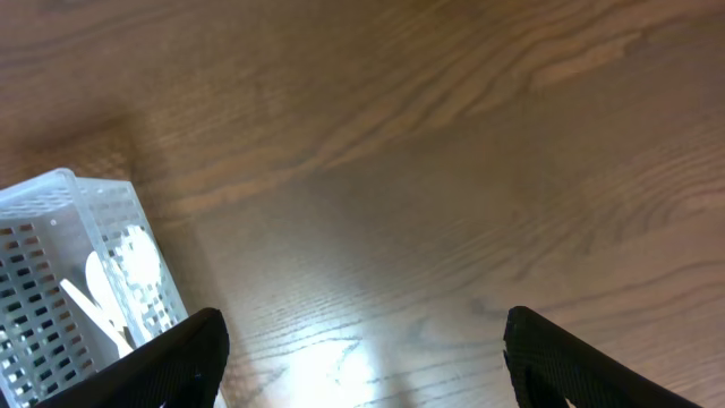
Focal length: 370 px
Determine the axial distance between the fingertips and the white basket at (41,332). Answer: 18.2 cm.
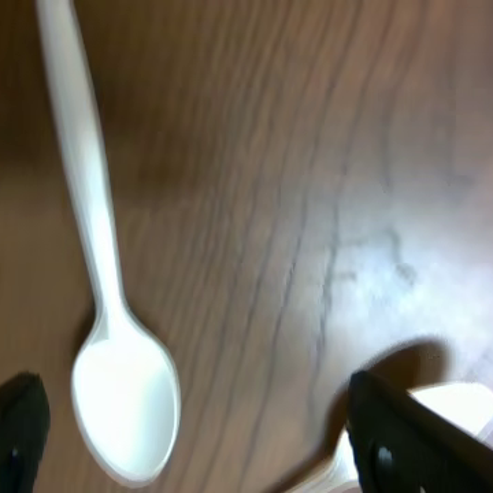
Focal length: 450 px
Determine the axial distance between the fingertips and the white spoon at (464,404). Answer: 5.9 cm.
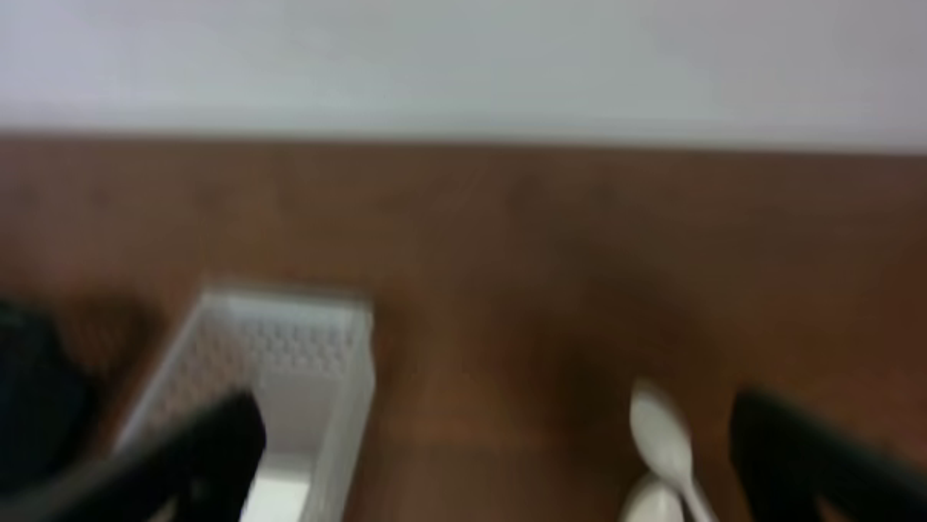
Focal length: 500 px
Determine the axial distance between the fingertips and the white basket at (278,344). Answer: 23.9 cm.
